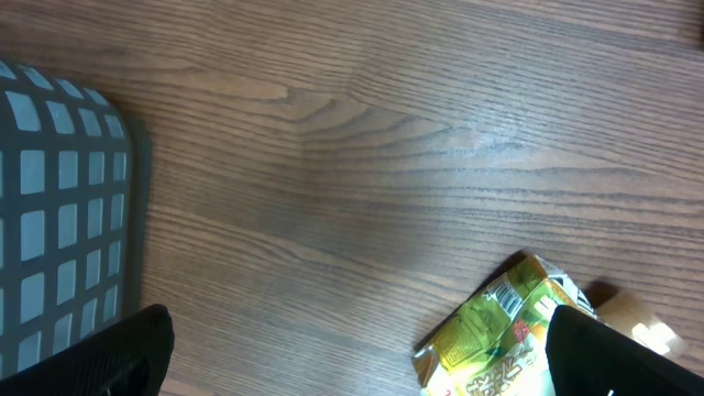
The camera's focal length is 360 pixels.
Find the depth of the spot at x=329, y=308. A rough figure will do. 12 inches.
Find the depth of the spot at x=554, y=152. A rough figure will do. 11 inches.
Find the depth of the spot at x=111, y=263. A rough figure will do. 10 inches.
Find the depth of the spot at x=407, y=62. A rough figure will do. 11 inches.
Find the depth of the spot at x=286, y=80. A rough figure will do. 11 inches.
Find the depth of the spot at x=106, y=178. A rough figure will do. 10 inches.
